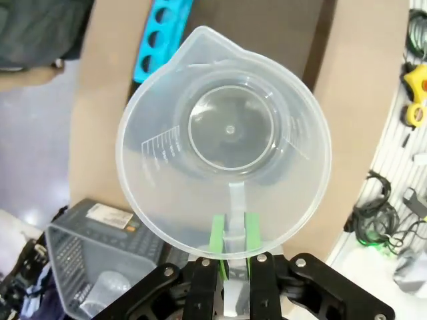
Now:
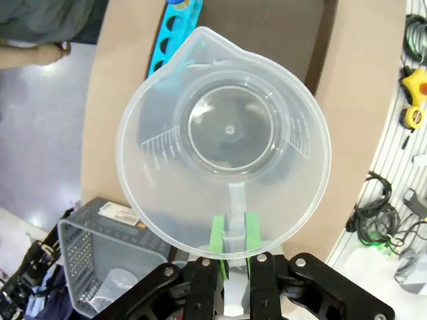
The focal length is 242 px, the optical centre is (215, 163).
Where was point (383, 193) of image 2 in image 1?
[382, 192]
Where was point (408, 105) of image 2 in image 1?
[409, 101]
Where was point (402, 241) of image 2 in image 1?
[401, 241]
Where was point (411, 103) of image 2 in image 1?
[412, 100]
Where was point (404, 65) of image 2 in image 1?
[406, 61]
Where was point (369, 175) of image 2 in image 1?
[369, 174]
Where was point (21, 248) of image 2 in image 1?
[16, 246]
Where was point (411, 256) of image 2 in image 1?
[410, 255]
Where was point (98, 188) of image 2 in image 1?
[86, 189]
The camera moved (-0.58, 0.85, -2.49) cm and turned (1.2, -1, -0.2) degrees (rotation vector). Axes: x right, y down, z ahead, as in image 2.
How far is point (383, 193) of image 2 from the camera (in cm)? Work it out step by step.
In image 1: (382, 192)
Lens distortion: too large to triangulate
Estimated depth ≈ 58.8 cm
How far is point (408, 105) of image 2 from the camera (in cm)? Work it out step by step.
In image 1: (409, 101)
Lens distortion: too large to triangulate
Estimated depth ≈ 50.7 cm
